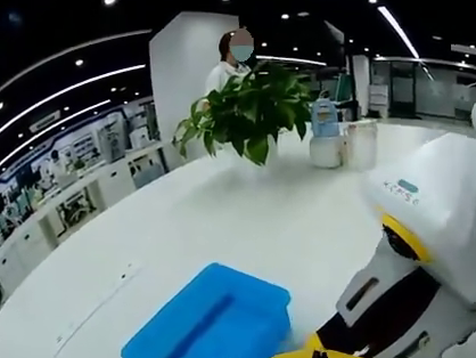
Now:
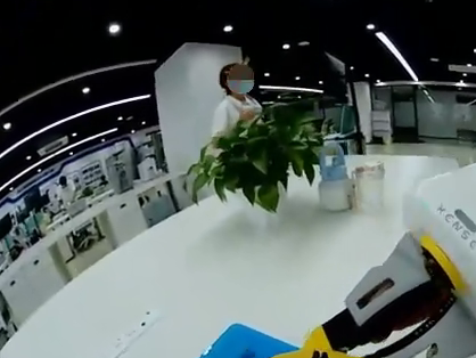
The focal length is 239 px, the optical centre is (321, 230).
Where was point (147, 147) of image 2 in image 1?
[140, 118]
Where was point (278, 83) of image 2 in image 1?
[275, 54]
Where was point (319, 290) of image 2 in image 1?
[305, 237]
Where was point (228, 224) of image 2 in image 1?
[217, 180]
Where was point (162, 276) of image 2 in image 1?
[147, 230]
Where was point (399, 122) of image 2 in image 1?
[396, 97]
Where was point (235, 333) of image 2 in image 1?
[214, 273]
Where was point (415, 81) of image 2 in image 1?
[415, 58]
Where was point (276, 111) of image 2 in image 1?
[270, 68]
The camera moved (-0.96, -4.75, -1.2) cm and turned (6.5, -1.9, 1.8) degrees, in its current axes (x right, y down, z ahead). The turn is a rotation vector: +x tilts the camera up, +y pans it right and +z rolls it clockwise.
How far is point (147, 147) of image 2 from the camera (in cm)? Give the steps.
In image 1: (140, 118)
Lens distortion: too large to triangulate
Depth by eye ≈ 380.2 cm
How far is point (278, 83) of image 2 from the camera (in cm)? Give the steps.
In image 1: (275, 54)
Lens distortion: too large to triangulate
Depth by eye ≈ 425.1 cm
